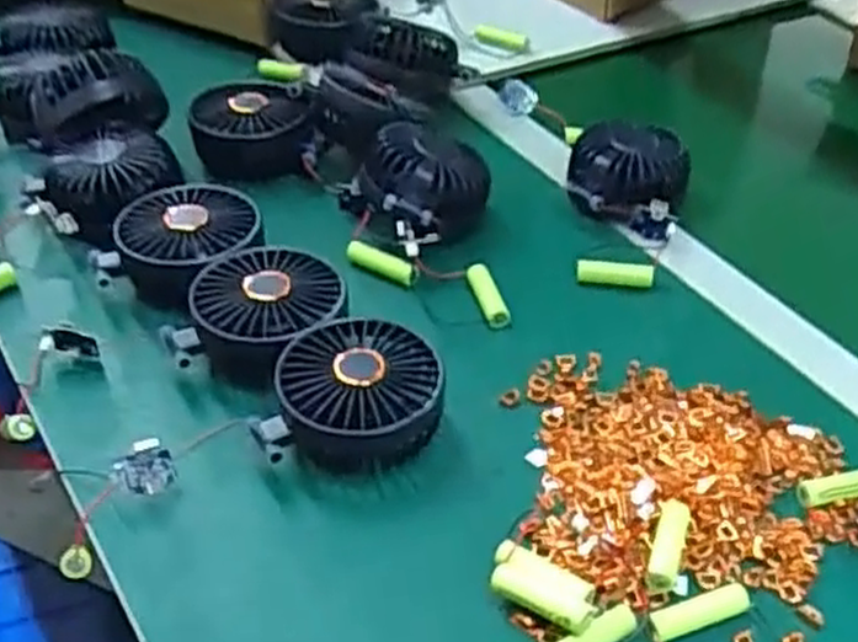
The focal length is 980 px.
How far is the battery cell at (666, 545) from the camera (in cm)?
47.7
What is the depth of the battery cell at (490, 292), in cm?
61.9
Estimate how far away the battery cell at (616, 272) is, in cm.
63.8
